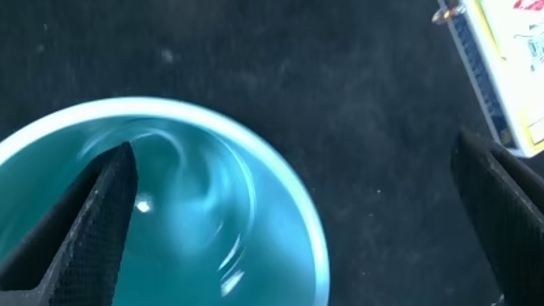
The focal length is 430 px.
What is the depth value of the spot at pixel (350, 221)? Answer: 201 mm.
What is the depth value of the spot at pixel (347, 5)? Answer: 193 mm.
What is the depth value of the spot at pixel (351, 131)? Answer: 198 mm.
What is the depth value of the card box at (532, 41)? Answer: 199 mm.
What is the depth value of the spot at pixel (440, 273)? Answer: 215 mm.
